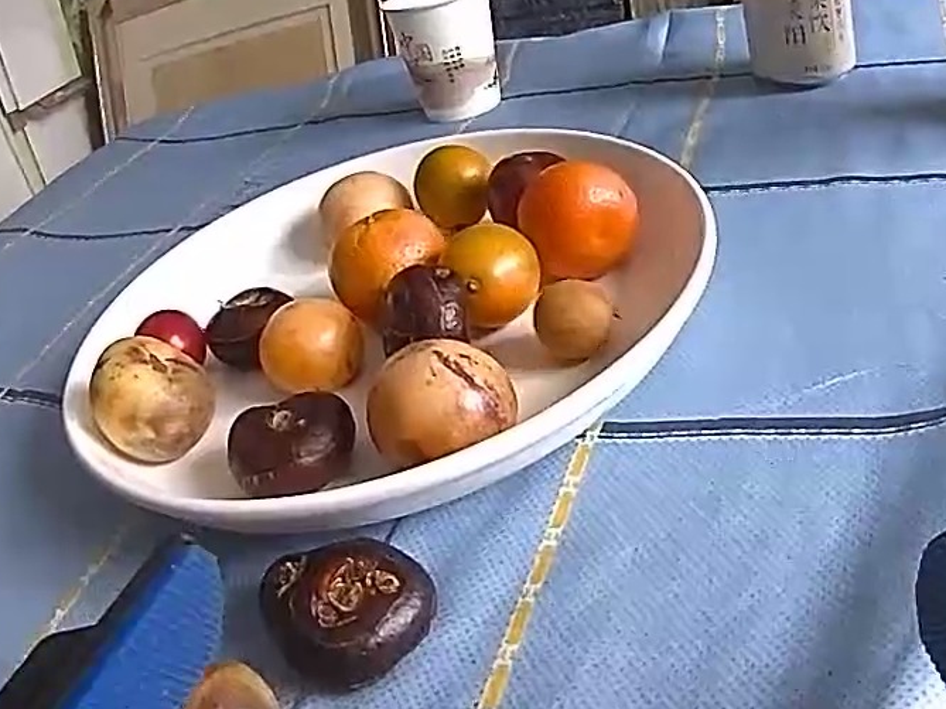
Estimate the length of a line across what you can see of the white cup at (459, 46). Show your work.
Real size ≈ 5.8 cm
Edges: (406, 64), (492, 36)
Apparent size = √((492 − 406)² + (64 − 36)²) = 90 px
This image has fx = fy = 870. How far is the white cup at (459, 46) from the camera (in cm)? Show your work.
Depth = focal length × real size ÷ apparent size = 870 × 5.8 ÷ 90 = 56.1 cm
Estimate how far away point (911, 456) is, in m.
0.235
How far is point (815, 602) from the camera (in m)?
0.202
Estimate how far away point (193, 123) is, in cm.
70.3
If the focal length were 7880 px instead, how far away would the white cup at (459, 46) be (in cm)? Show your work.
Depth = focal length × real size ÷ apparent size = 7880 × 5.8 ÷ 90 = 507.8 cm
